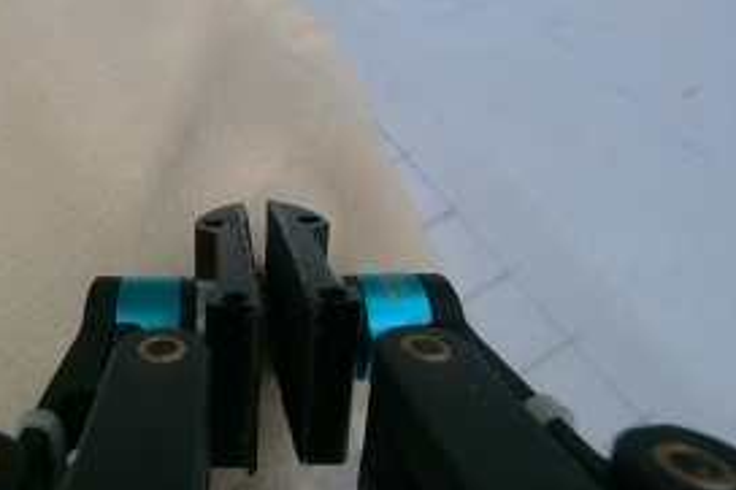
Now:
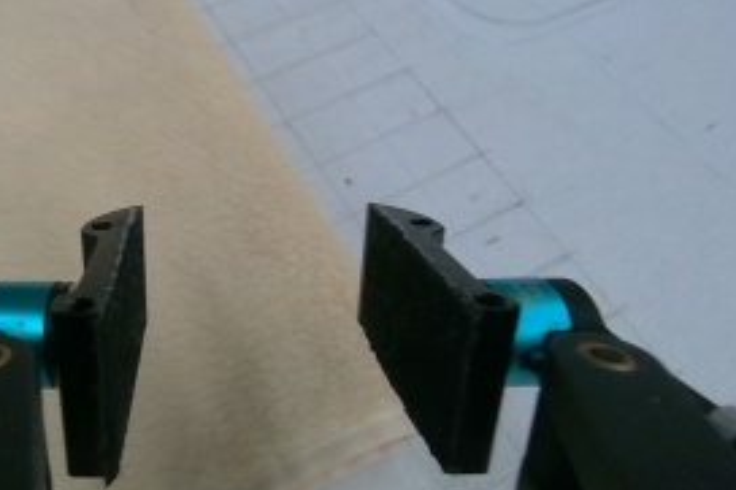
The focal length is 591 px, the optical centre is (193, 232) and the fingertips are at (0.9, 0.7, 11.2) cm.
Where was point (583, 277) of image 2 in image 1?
[525, 298]
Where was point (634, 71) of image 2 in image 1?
[592, 35]
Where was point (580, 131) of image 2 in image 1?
[525, 115]
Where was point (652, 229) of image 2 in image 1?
[615, 231]
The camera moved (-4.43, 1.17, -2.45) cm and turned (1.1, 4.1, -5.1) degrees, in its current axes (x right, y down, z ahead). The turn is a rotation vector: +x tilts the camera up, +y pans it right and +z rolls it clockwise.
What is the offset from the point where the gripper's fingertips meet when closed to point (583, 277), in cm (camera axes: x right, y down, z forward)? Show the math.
In image 1: (525, 298)
Lens distortion: small
Corrected for the turn = (525, 298) rotated by (-1.1, -4.1, 5.1) degrees = (465, 333)
Shift in x = 465 - 583 = -118 px
Pixels from centre = 465 - 193 = 272 px
Depth = (focal length × move right - pixels from centre × move ahead) / shift = (591 × (-4.43) - 272 × (-2.45)) / (-118) = (-2618.13 - (-666.4)) / (-118) = -1951.73 / (-118) = 16.5 cm
Right of the camera = (x - centre x) × depth / focal length = (583 - 193) × 16.5 / 591 = 10.9 cm
Down from the camera = (y - centre y) × depth / focal length = (277 - 232) × 16.5 / 591 = 1.3 cm
Offset = (right, down, depth) - fingertips = (10.9, 1.3, 16.5) - (0.9, 0.7, 11.2) = (10.0, 0.6, 5.3) cm
Would the fingertips close on that exact spot? no
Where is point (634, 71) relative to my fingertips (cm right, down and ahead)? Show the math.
In image 1: (592, 35)
Lens distortion: small
Corrected for the turn = (592, 35) rotated by (-1.1, -4.1, 5.1) degrees = (546, 88)
Shift in x = 546 - 634 = -88 px
Pixels from centre = 546 - 193 = 353 px
Depth = (focal length × move right - pixels from centre × move ahead) / shift = (591 × (-4.43) - 353 × (-2.45)) / (-88) = (-2618.13 - (-864.85)) / (-88) = -1753.28 / (-88) = 19.9 cm
Right of the camera ≈ 15.0 cm
Down from the camera ≈ -5.5 cm
Offset = (right, down, depth) - fingertips = (15.0, -5.5, 19.9) - (0.9, 0.7, 11.2) = (14.1, -6.2, 8.7) cm
Would the fingertips close on that exact spot? no
